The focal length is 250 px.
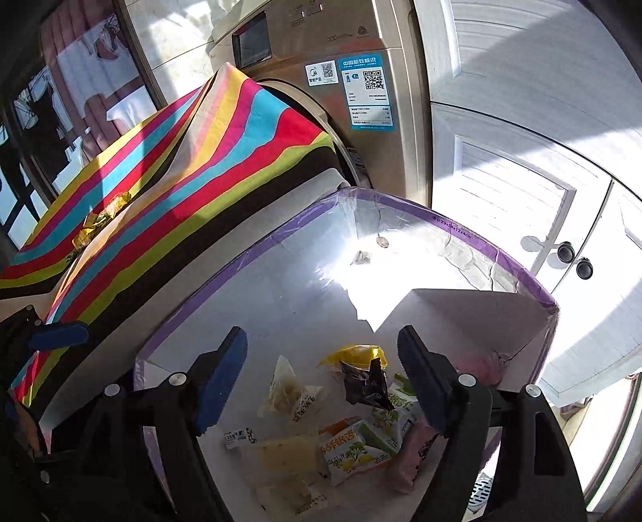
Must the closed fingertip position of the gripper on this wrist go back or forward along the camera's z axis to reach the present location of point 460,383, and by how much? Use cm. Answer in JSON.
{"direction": "back", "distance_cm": 6.5}

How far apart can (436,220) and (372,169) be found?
189 millimetres

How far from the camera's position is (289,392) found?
0.23 meters

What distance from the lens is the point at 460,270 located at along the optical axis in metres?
0.21

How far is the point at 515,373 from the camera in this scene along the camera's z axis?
0.15 m

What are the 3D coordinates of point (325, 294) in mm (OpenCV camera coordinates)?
(4, 35, 323)

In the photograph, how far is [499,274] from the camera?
0.17m

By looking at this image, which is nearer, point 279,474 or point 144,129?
point 279,474

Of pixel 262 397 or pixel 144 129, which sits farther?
pixel 144 129

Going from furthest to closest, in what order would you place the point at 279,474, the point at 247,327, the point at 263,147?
the point at 263,147
the point at 247,327
the point at 279,474

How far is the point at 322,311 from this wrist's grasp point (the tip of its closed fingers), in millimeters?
181

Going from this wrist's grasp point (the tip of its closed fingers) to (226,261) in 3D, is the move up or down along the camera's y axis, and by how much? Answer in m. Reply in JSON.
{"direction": "up", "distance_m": 0.042}

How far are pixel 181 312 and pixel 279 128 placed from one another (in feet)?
0.91

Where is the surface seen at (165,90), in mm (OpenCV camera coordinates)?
(-473, -534, 487)

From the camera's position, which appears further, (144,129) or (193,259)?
(144,129)

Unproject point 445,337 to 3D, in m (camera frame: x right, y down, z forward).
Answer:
(0.135, 0.077, 0.242)

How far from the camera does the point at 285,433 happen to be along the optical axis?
21.2 centimetres

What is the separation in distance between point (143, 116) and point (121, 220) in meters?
0.66

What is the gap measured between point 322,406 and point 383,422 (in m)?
0.07

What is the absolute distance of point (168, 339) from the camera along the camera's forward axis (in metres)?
0.21

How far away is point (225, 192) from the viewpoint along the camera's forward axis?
269mm

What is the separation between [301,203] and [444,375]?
7.68 inches

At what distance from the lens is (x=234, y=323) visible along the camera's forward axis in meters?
0.27

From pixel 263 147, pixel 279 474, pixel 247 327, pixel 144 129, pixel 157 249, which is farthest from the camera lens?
pixel 144 129

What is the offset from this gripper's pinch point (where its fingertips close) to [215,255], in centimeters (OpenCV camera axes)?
(-9.7, -4.6, 7.8)

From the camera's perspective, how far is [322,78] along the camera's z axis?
279mm

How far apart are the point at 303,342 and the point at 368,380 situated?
107 mm
